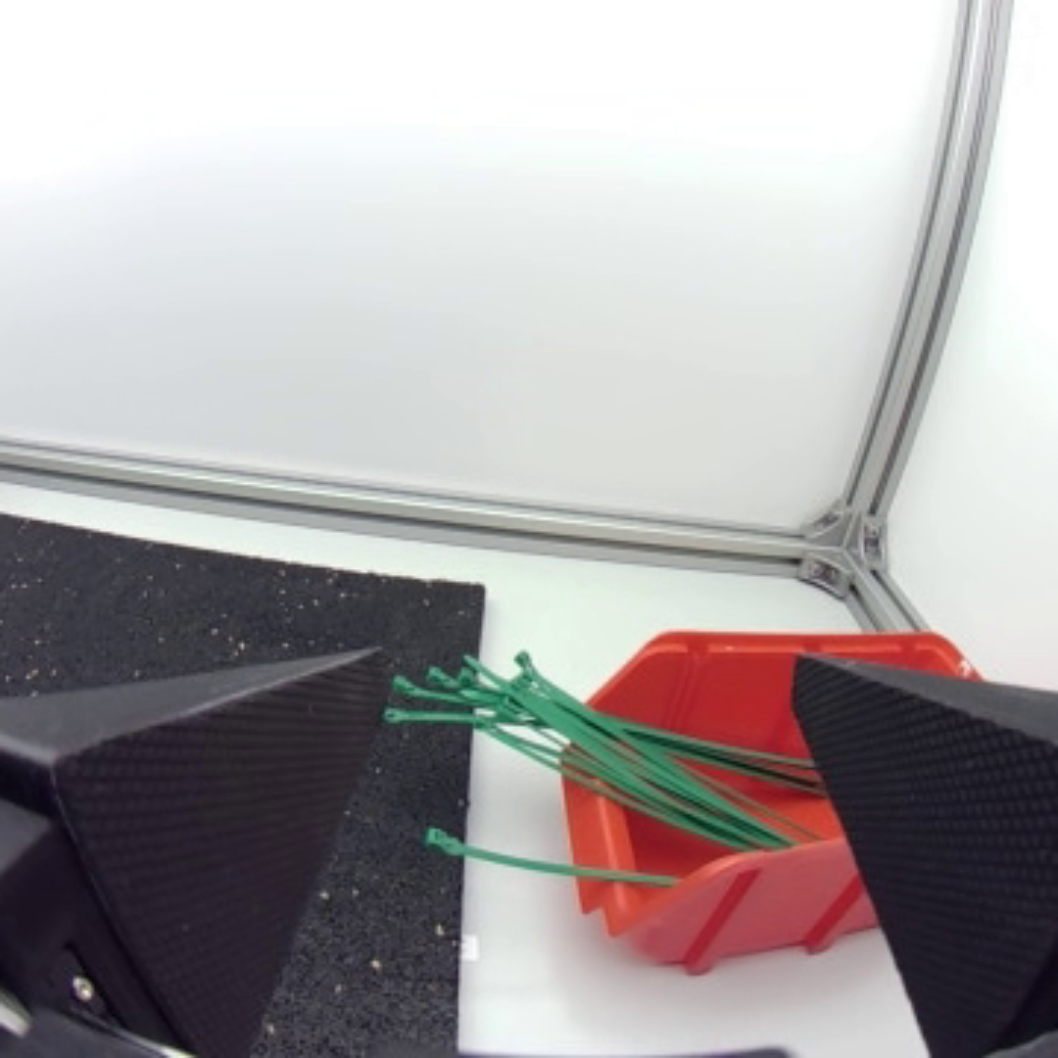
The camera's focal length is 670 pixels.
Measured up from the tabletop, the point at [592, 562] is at 0 cm.
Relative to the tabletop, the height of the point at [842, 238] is 34 cm.
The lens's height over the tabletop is 33 cm.
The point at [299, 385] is 12 cm above the tabletop.
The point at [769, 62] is 49 cm above the tabletop.
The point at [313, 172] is 32 cm above the tabletop.
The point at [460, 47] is 45 cm above the tabletop.
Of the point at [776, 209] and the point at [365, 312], the point at [365, 312] is lower.
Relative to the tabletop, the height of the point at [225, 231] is 27 cm.
